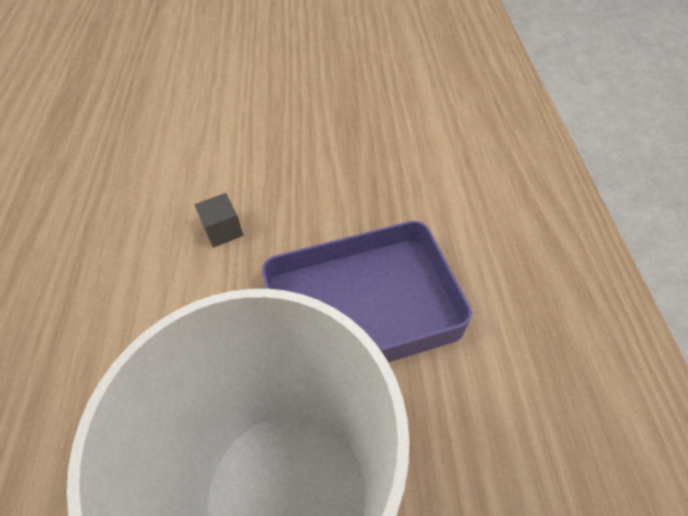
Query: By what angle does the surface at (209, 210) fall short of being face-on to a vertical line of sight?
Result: 0 deg
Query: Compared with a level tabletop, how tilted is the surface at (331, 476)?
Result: 0 deg
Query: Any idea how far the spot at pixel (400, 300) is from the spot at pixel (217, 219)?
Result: 12.9 centimetres
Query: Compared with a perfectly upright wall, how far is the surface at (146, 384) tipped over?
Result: 1 deg
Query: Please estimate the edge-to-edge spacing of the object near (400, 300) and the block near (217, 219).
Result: 4.1 centimetres
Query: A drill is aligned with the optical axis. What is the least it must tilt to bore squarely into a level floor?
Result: 35 deg
